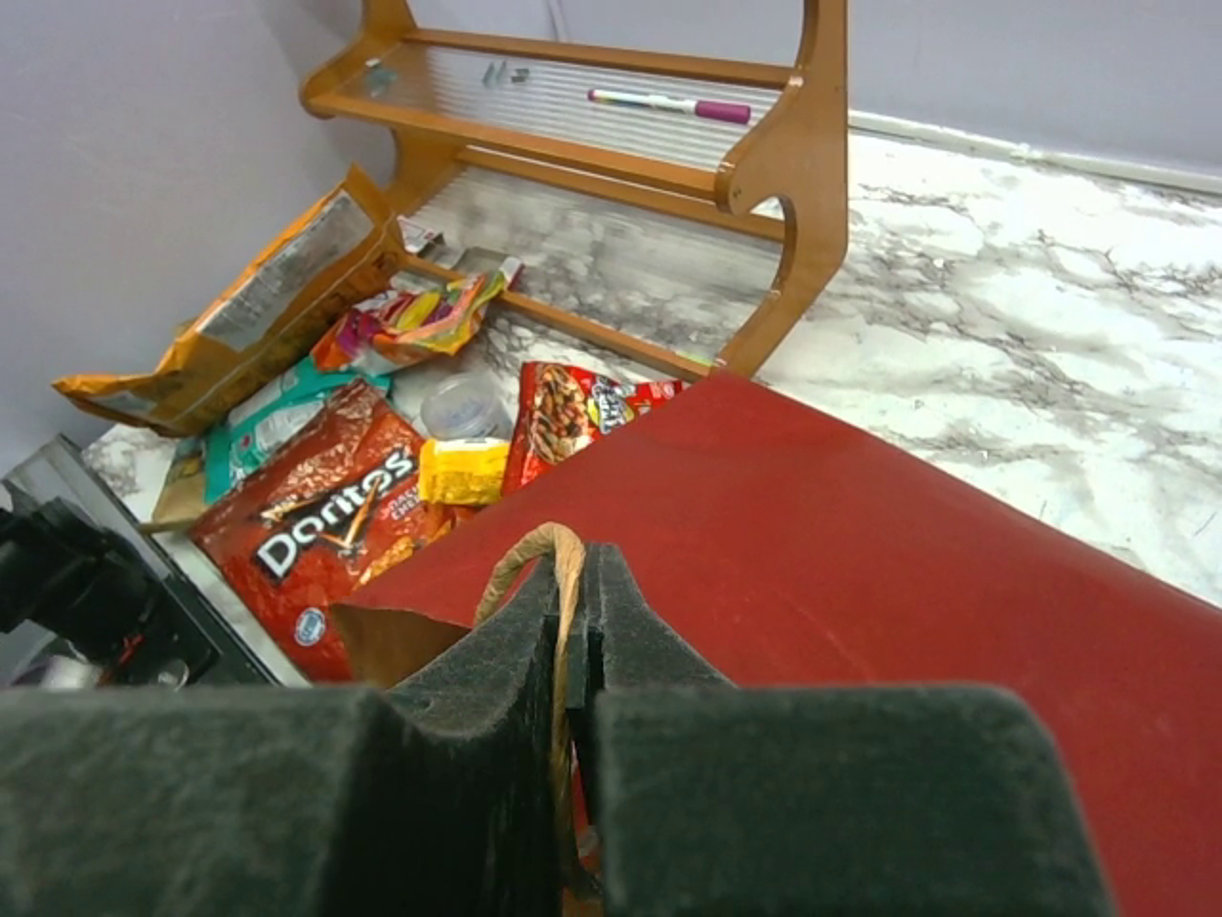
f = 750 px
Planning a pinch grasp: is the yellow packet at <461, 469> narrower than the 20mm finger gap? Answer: No
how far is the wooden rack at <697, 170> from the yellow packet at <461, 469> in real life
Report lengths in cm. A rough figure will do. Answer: Roughly 25cm
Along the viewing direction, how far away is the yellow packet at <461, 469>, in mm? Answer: Roughly 518mm
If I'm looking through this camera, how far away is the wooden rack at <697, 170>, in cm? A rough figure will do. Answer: Roughly 47cm
